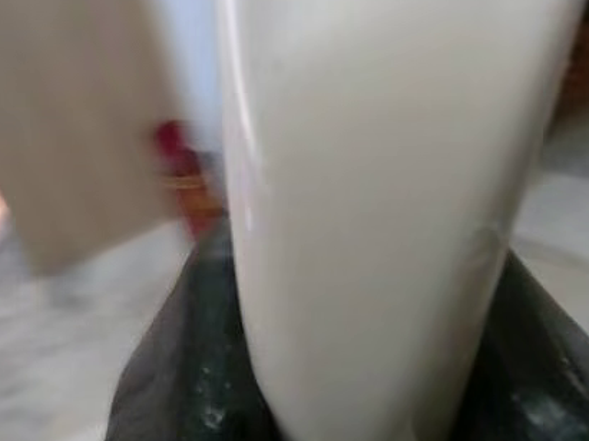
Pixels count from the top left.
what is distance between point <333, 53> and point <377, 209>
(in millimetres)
Roughly 21 mm.
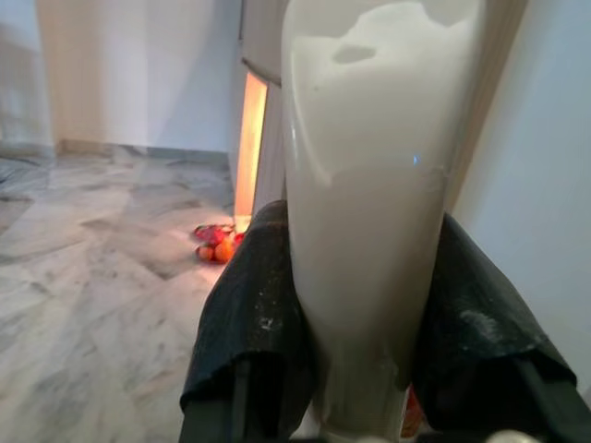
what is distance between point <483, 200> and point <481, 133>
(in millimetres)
Roughly 158 mm.
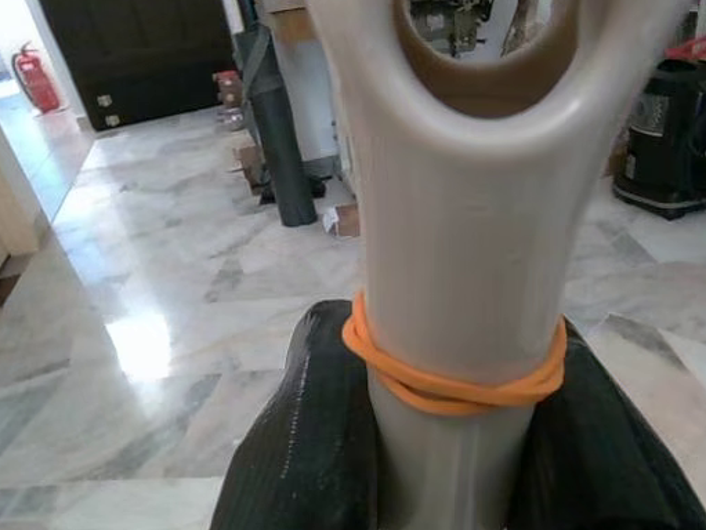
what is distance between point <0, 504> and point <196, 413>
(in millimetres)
Roughly 392 mm.
